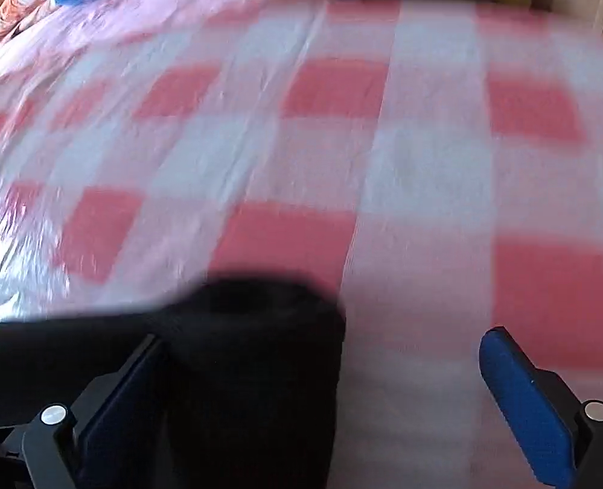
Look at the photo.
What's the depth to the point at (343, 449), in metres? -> 0.108
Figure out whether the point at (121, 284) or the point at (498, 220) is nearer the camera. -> point at (498, 220)
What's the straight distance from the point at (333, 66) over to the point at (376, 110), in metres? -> 0.048
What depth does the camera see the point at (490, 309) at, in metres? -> 0.118
